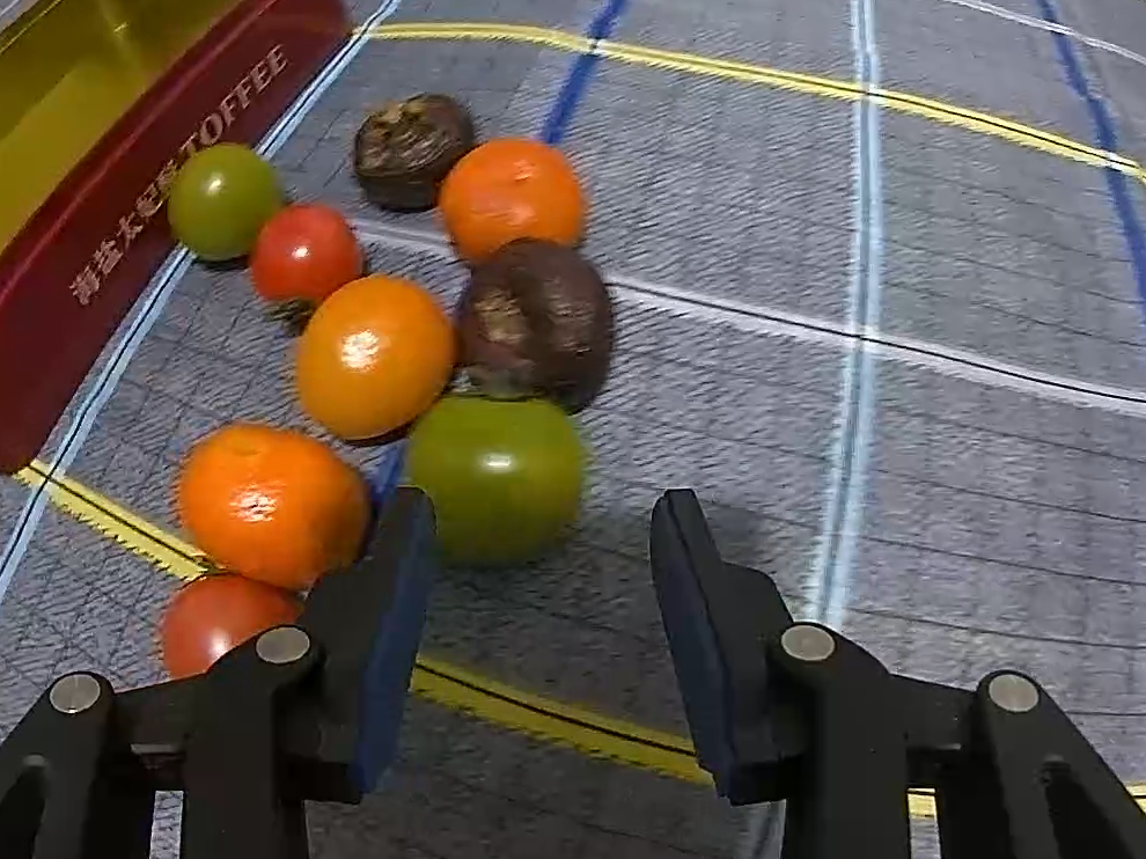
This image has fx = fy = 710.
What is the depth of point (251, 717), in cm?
6.2
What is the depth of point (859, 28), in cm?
25.6
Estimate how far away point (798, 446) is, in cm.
15.7
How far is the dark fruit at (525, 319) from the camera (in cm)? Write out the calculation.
Actual size ≈ 3.8 cm
Opposite edges: (457, 306), (615, 337)
Size in the image = √((615 - 457)² + (337 - 306)²) = 161 px
Depth = focal length × actual size / size in the image = 710 × 3.8 / 161 = 16.8 cm
